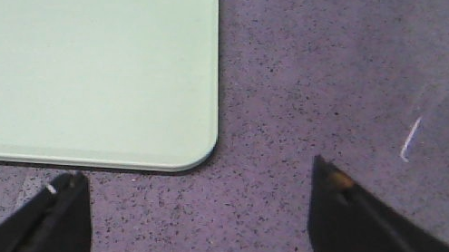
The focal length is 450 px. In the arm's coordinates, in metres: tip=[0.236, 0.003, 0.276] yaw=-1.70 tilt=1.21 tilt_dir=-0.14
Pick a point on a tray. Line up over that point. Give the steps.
Tray: at (37, 63)
Going straight down, the gripper lands: below the picture
Offset right in the picture: about -0.136 m
Offset up in the picture: about 0.241 m
Picture right, in the arm's axes = (cos(yaw), sin(yaw)) = (cos(-1.70), sin(-1.70)) = (-0.129, -0.992)
Picture up, in the arm's axes = (-sin(yaw), cos(yaw)) = (0.992, -0.129)
Move = offset right * picture right + offset up * picture up = -0.136 * (-0.129, -0.992) + 0.241 * (0.992, -0.129) = (0.257, 0.104) m
New position = tip + move = (0.236, 0.003) + (0.257, 0.104) = (0.493, 0.107) m
Distance to move = sqrt(0.257^2 + 0.104^2) = 0.277 m
Lined up to begin with (within 0.02 m)? 0.277 >= 0.02, so no
